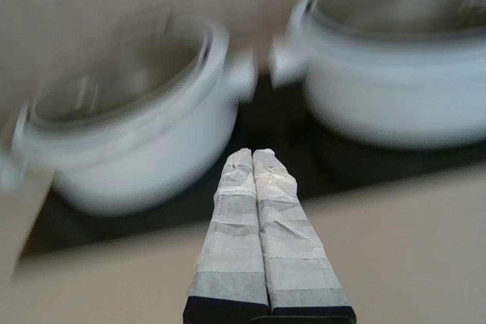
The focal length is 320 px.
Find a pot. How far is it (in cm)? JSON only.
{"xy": [129, 127], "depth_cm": 36.2}
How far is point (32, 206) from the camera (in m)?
0.53
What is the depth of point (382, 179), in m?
0.38
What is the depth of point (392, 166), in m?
0.38
